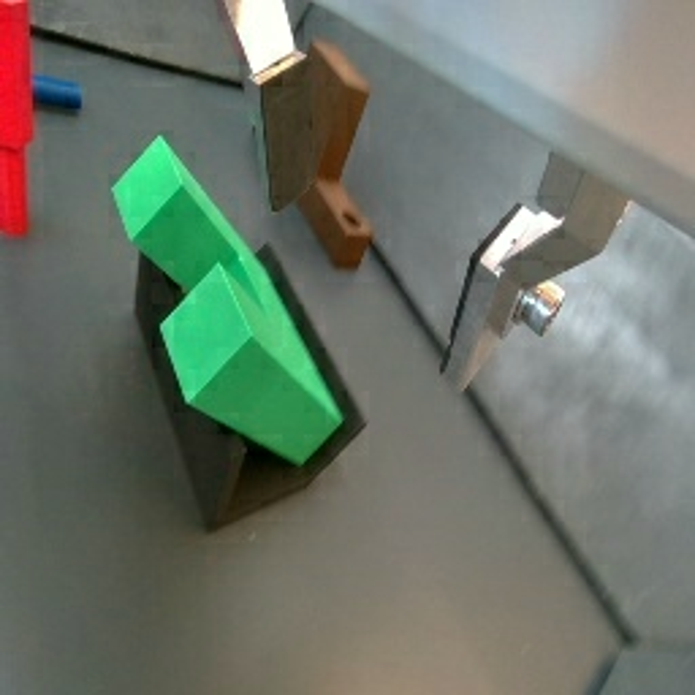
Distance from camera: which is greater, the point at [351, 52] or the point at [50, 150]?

The point at [351, 52] sits farther back.

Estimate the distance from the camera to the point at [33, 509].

176 mm, roughly.

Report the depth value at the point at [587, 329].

The depth is 340 mm.

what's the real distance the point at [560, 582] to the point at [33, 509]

303 mm or so.

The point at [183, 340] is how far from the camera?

That's 157 mm.

